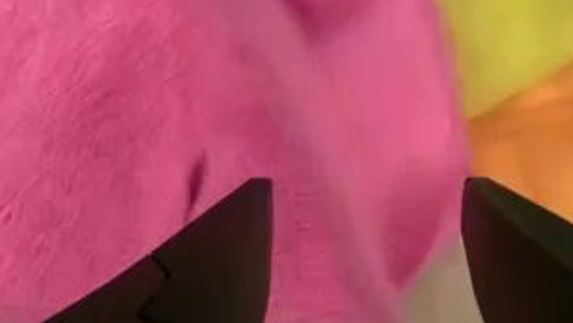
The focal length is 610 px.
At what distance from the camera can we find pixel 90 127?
0.179 m

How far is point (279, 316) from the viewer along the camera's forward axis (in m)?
0.164

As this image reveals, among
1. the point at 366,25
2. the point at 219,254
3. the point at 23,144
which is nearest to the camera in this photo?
the point at 219,254

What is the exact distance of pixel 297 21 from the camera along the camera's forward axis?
153 mm

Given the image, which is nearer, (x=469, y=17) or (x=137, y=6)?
(x=469, y=17)

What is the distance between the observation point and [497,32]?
169 mm

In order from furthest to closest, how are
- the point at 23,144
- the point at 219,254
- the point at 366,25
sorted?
1. the point at 23,144
2. the point at 366,25
3. the point at 219,254

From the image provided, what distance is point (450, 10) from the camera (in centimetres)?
17.1

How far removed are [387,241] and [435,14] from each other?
6.2 cm

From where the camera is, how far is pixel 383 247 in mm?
159

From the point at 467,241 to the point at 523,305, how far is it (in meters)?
0.022

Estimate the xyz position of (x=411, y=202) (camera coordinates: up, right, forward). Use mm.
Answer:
(-10, 33, 158)

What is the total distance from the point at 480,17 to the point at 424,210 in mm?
59

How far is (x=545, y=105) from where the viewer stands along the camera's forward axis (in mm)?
176

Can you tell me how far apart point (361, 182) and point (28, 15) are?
12.0 cm

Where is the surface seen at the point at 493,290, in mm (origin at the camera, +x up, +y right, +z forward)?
(-20, 32, 94)

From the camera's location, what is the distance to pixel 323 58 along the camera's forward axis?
0.154 meters

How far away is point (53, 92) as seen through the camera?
183mm

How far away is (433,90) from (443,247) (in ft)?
0.165

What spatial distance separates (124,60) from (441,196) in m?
0.102

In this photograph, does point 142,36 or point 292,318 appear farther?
point 142,36

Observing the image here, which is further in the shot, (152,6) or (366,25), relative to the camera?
(152,6)

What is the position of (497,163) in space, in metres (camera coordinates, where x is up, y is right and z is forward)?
(0.000, 0.064, 0.180)
